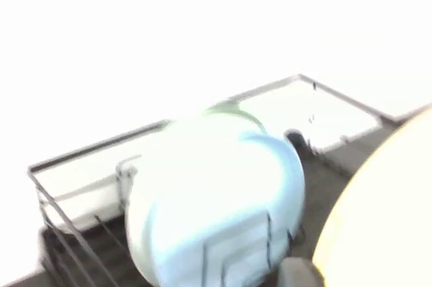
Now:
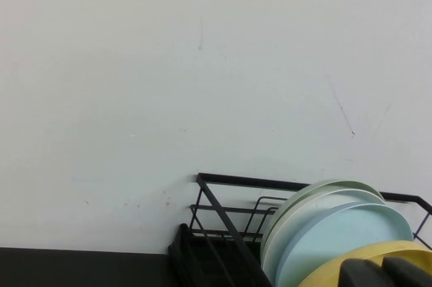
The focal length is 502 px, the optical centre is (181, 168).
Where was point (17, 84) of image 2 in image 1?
out of view
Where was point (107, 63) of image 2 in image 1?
out of view
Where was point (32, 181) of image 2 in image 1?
out of view
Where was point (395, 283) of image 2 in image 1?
on the gripper
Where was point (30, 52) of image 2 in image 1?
out of view
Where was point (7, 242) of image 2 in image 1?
out of view
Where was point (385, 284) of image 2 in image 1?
on the gripper
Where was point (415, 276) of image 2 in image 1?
on the gripper
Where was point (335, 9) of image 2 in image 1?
out of view
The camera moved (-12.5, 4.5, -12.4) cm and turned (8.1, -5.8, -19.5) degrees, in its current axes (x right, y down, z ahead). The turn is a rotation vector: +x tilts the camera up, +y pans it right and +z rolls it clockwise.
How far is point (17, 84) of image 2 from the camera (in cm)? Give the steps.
Same point in image 1: out of view, so can't triangulate
Depth by eye ≈ 57.7 cm
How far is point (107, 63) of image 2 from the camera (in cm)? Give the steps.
Same point in image 1: out of view, so can't triangulate
Depth by eye ≈ 59.3 cm
